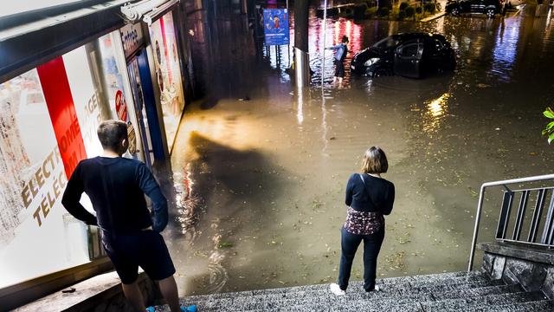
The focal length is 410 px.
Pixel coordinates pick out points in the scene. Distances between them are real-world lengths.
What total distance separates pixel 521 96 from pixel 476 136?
13.6 feet

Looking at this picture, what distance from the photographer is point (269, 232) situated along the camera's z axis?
6.81 meters

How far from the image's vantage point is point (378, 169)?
3908 millimetres

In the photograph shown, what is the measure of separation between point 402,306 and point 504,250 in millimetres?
1459

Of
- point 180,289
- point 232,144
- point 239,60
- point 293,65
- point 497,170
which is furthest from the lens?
point 239,60

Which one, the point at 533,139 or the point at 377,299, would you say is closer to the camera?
the point at 377,299

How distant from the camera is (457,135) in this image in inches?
402

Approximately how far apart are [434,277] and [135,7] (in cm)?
530

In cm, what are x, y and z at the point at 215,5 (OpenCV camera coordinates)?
(-566, -1373, 3753)

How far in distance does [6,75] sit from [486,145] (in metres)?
9.55

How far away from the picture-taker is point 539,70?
1574 centimetres

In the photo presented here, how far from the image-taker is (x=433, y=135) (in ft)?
33.6

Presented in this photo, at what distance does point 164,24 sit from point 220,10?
3084 centimetres

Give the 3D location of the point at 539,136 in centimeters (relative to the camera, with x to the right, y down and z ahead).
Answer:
(632, -47, 988)

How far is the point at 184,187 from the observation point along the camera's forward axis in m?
8.31

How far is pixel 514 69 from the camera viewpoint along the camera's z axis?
52.2 feet

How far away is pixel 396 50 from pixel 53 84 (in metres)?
13.6

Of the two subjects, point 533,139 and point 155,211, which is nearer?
point 155,211

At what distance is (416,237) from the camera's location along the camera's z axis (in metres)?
6.50

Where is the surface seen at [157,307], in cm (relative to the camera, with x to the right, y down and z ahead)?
(-127, 160, 435)

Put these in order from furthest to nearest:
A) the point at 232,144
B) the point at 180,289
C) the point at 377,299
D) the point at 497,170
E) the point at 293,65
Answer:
1. the point at 293,65
2. the point at 232,144
3. the point at 497,170
4. the point at 180,289
5. the point at 377,299

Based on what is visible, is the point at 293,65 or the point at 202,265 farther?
the point at 293,65

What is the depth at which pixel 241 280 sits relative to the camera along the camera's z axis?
5.83 meters
